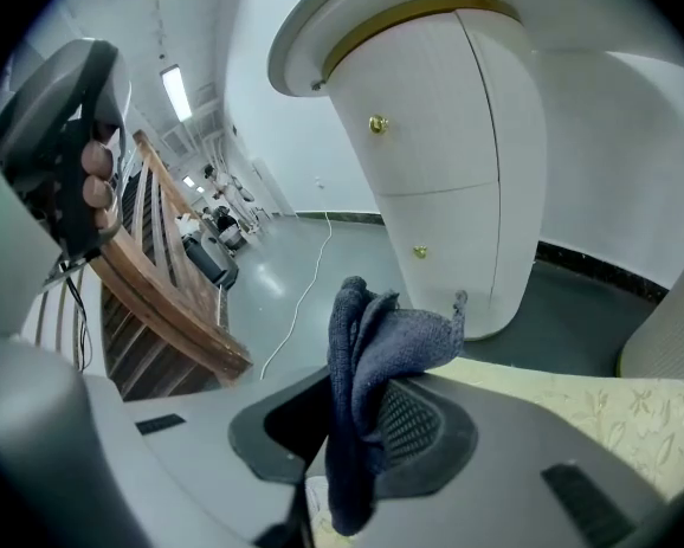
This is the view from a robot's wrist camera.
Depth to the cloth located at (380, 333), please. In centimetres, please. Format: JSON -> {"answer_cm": 9.6}
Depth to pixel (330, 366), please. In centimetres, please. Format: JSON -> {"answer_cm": 9.3}
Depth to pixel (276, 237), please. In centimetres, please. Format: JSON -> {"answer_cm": 245.7}
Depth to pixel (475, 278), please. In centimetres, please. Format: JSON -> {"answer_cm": 31.5}
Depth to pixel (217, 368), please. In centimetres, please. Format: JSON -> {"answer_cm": 74.6}
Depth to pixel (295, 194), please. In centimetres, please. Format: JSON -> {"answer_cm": 223.5}
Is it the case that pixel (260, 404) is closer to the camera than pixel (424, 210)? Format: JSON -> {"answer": true}
